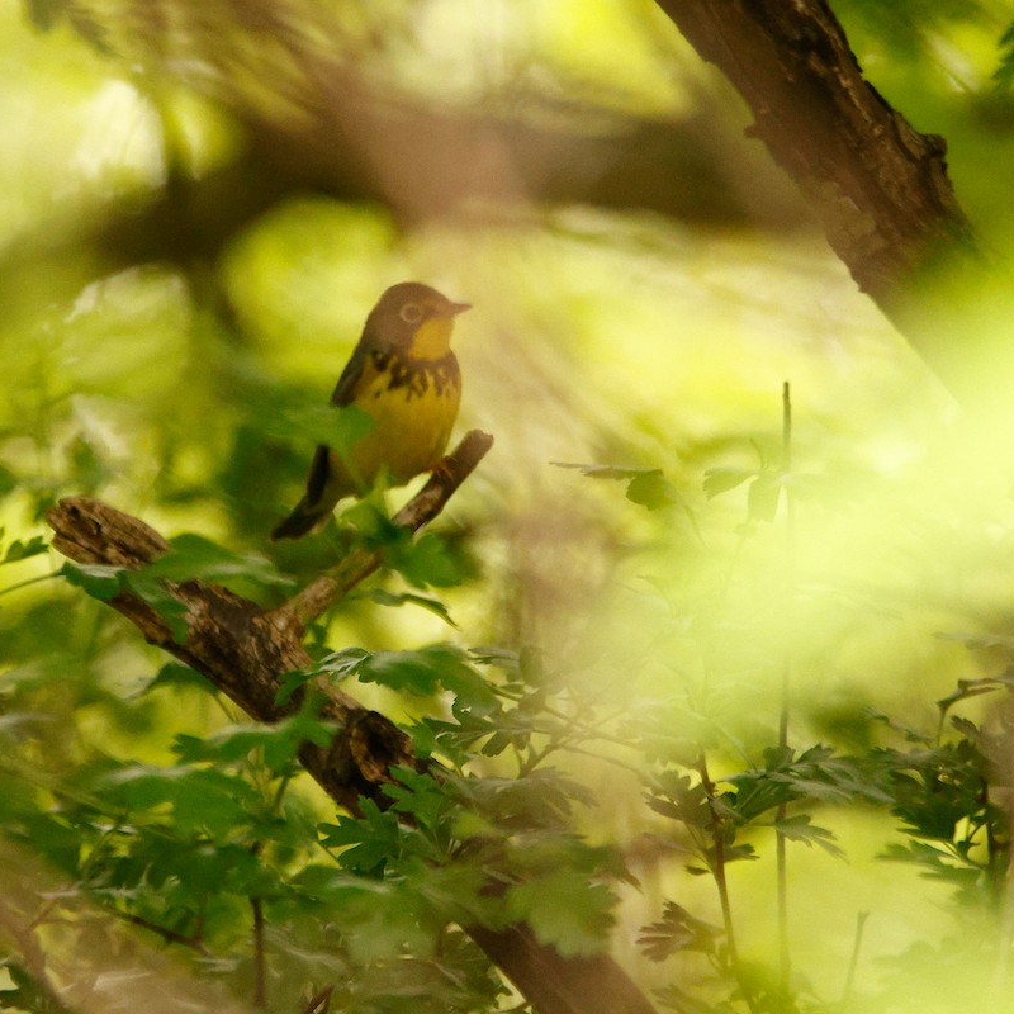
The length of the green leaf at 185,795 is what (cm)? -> 6.3
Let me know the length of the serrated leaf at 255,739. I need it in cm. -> 6.5
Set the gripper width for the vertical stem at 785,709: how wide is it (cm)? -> 0.4
